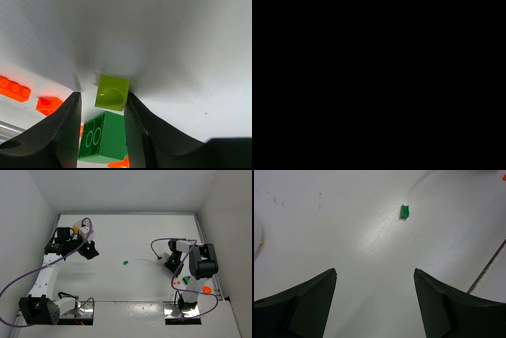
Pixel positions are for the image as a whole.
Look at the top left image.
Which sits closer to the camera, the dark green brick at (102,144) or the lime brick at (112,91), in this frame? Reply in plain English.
Comparing the dark green brick at (102,144) with the lime brick at (112,91), the nearer to the camera is the lime brick.
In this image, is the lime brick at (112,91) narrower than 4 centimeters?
Yes.
